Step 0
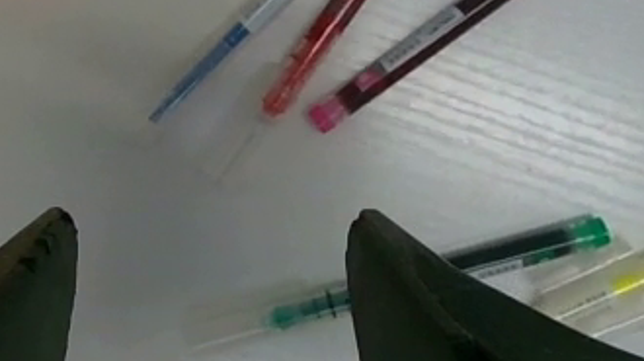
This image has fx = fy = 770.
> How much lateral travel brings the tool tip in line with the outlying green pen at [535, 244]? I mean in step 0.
4.1 in to the right
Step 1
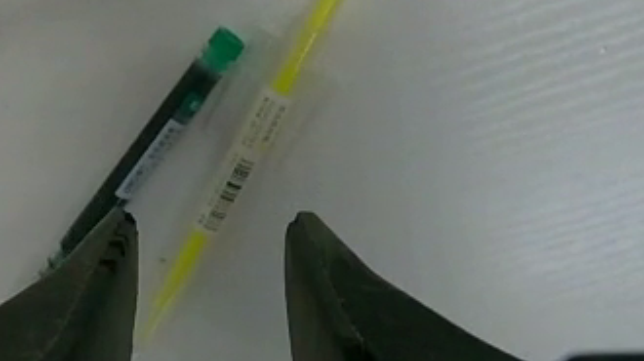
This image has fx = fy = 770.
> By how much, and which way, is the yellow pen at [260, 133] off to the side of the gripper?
0.5 in to the right
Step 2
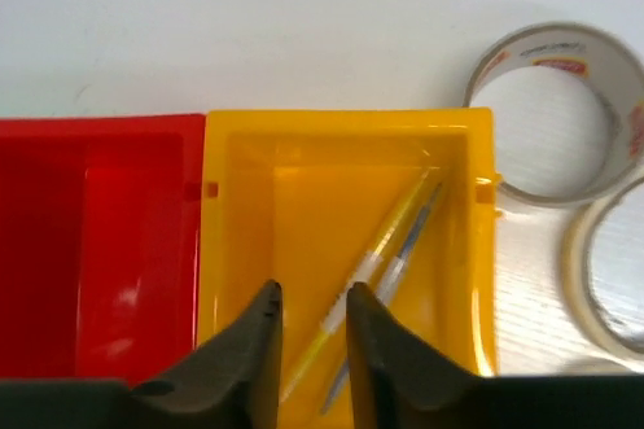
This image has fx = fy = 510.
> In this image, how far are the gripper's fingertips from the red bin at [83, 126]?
approx. 5.9 in
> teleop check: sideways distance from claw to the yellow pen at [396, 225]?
1.7 in to the right
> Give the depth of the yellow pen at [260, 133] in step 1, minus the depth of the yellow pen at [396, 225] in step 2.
-2.1 in
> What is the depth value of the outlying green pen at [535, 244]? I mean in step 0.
approx. 9.6 in
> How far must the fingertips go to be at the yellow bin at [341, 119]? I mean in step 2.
approx. 3.5 in
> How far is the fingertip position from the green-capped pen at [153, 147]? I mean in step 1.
approx. 3.0 in
